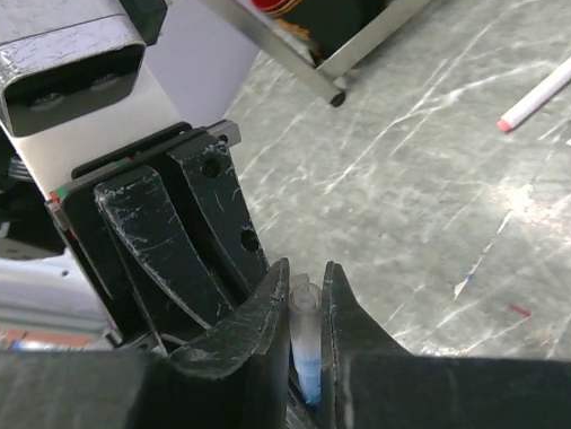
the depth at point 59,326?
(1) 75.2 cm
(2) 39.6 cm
(1) 75.2 cm

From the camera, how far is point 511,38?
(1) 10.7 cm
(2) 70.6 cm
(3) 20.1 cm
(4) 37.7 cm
(4) 37.7 cm

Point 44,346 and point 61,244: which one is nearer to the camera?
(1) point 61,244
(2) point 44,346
(1) point 61,244

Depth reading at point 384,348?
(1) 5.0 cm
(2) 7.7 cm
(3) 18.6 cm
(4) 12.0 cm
(2) 7.7 cm

